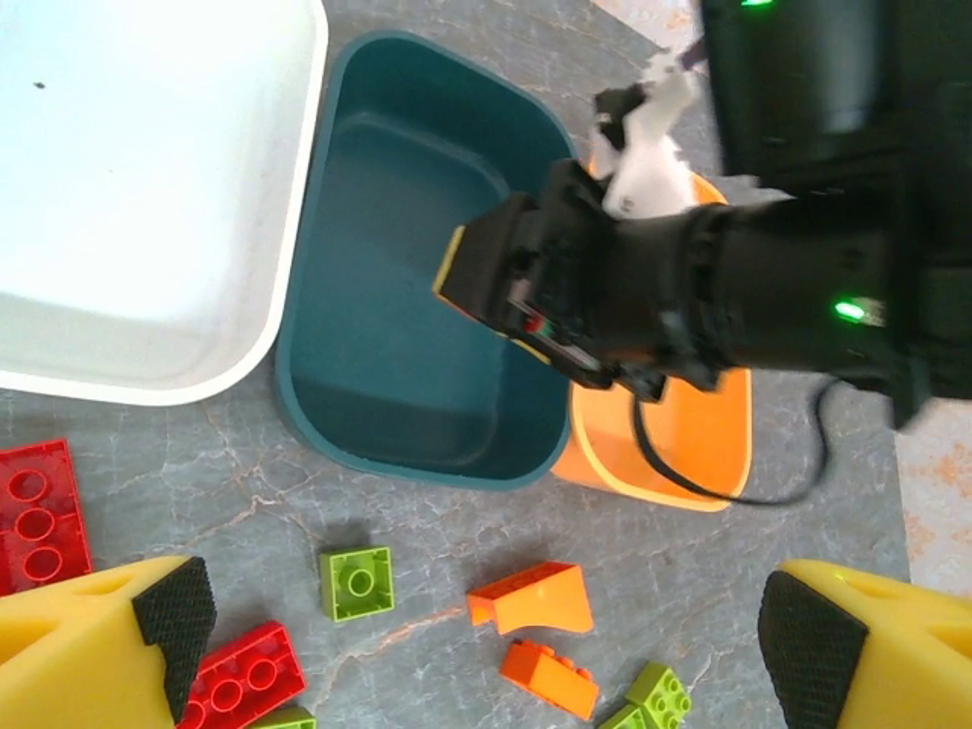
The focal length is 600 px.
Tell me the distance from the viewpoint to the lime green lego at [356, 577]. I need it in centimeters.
30.6 cm

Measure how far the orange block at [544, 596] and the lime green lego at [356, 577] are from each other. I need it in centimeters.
11.0 cm

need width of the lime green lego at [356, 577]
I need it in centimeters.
3.5 cm

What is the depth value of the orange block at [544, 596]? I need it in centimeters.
34.3 cm

